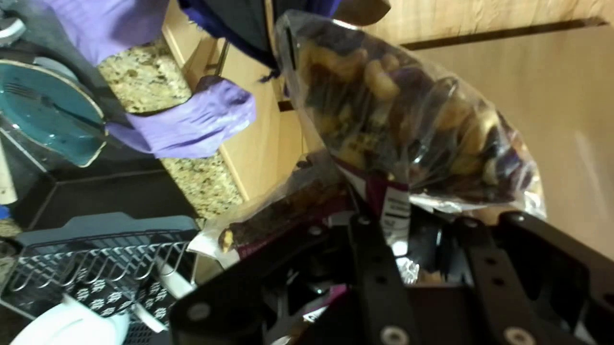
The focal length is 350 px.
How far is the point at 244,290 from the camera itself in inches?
3.66

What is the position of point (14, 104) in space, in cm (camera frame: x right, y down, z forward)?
(-50.6, -11.7, 60.3)

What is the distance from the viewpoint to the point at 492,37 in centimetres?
128.9

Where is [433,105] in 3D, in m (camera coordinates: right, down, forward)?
(0.047, -0.026, 0.133)

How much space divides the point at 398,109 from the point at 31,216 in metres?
0.837

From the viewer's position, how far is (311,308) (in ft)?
0.409

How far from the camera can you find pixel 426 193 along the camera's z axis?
138mm

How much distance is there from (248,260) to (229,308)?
0.066 feet

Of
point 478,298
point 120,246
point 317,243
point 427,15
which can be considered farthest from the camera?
point 427,15

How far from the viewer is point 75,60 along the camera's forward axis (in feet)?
1.787

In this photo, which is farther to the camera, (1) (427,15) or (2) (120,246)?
(1) (427,15)

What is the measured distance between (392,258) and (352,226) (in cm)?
2.5

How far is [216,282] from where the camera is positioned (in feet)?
0.315

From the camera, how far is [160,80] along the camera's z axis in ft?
1.532

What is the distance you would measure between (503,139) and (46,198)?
88.4 cm

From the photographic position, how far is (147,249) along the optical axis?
70.6 cm

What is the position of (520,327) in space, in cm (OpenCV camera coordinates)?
(4.3, 3.1, 7.1)

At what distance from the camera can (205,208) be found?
68.7 cm

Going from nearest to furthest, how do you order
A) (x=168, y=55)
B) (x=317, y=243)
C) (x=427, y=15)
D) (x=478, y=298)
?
1. (x=478, y=298)
2. (x=317, y=243)
3. (x=168, y=55)
4. (x=427, y=15)

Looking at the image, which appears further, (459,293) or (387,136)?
(387,136)

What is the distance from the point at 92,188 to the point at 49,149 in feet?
0.361

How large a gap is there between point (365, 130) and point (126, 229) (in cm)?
67.6

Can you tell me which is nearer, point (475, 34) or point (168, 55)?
point (168, 55)
